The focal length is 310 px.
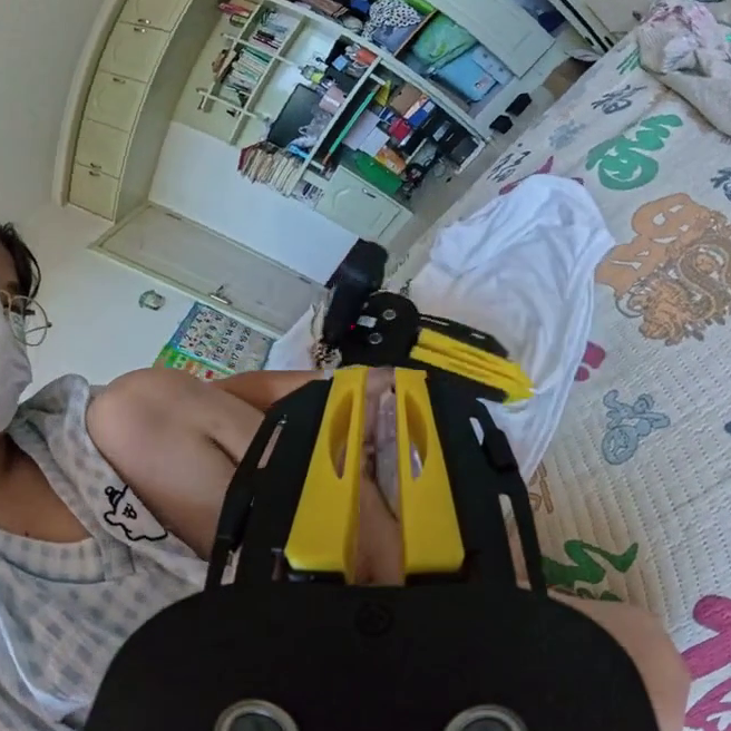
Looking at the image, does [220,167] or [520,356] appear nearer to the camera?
[520,356]

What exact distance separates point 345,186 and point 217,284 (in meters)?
1.31

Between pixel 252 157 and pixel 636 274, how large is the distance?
235.7 centimetres

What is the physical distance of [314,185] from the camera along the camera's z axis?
2.09 meters

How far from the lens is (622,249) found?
276mm

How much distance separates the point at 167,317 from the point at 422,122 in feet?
7.06

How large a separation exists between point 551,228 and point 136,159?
3.00 m

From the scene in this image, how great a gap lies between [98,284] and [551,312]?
2631mm

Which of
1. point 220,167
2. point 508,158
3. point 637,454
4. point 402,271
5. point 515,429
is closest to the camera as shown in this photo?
point 637,454

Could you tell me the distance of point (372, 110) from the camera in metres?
1.85

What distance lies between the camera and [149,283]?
204.4 cm

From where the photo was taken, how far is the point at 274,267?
2981 millimetres

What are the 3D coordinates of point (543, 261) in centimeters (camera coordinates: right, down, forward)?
(24.4, -14.6, 38.1)

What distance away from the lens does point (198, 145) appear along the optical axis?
213.8cm

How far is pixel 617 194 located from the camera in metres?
0.30

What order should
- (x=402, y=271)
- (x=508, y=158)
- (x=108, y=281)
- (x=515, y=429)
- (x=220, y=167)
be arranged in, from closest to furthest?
(x=515, y=429), (x=508, y=158), (x=402, y=271), (x=108, y=281), (x=220, y=167)

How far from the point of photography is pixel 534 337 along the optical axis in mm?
347

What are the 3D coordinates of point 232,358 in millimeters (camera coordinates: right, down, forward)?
(-951, -57, 2137)

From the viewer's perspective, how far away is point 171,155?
216.7 cm

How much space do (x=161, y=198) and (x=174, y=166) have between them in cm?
37.7

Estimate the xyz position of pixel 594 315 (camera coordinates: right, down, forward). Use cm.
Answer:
(24.7, -5.6, 28.4)

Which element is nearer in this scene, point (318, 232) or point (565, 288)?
point (565, 288)

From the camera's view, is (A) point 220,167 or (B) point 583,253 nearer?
(B) point 583,253
